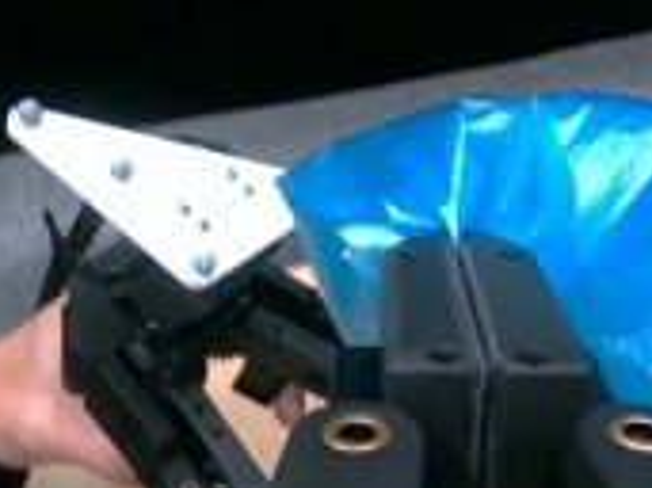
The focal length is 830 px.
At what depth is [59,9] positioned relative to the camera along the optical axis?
4.312 ft

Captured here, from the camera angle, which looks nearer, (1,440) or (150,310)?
(150,310)

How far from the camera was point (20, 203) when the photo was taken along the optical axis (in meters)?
1.599

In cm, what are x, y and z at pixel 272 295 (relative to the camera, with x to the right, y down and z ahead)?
(-1.9, 1.9, 30.4)

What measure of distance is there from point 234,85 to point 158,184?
125.0 centimetres

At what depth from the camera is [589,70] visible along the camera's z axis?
4.984 feet

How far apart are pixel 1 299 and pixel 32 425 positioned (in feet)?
3.956

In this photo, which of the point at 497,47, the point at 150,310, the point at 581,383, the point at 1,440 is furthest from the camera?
the point at 497,47

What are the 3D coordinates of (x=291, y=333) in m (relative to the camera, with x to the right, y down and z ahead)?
(-0.012, 0.032, 0.299)

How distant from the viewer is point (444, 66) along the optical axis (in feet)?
4.940

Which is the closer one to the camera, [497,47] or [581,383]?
[581,383]

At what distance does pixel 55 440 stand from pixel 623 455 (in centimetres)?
26.5

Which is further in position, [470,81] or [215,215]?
[470,81]

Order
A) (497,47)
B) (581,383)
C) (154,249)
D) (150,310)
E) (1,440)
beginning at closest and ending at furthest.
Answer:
(581,383)
(154,249)
(150,310)
(1,440)
(497,47)

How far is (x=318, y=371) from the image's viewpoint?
296 mm

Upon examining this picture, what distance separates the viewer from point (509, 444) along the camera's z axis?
0.262 feet

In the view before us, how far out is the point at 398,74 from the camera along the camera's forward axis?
150.2cm

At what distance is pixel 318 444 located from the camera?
7.1 centimetres

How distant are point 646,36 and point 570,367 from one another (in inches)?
65.49

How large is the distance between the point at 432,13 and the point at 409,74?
12.4 cm

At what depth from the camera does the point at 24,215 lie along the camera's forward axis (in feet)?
5.159

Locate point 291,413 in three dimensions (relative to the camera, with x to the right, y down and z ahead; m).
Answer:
(-0.013, 0.066, 0.320)

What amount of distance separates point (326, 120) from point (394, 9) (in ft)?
0.740
